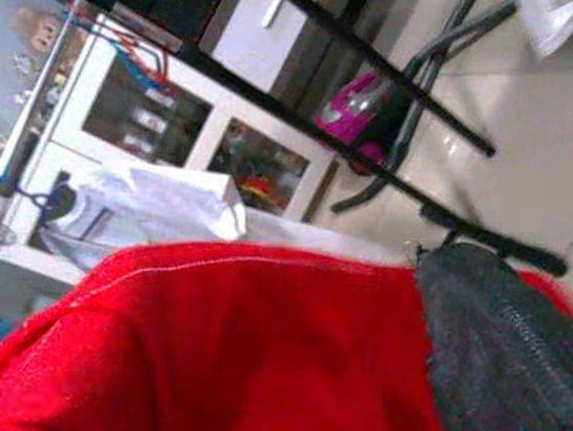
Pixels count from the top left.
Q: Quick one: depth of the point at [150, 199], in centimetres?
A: 72.4 centimetres
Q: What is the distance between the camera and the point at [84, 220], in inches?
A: 30.9 inches
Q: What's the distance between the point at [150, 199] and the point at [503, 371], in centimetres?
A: 69.9 centimetres
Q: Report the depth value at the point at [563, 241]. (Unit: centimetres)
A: 89.8 centimetres
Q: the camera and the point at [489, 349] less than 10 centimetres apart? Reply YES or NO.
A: YES
